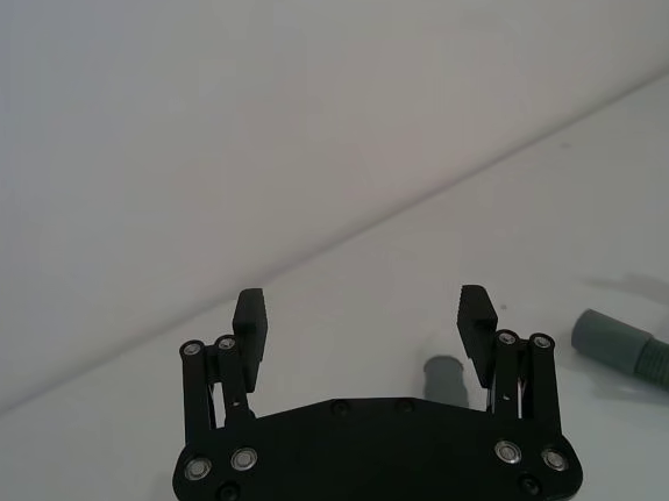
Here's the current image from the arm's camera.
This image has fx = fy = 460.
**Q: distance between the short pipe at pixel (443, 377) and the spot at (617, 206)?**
25.8 cm.

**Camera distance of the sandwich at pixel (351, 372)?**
I don't see a sandwich.

